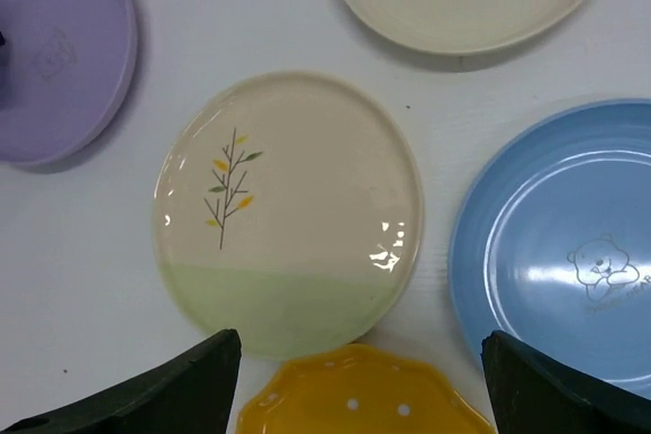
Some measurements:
Between the light blue plate at x=586, y=252 and the purple plate at x=69, y=55, the greater distance from the camera belongs to the purple plate.
The width across the small bear drawing at x=603, y=267 works out to 3 cm.
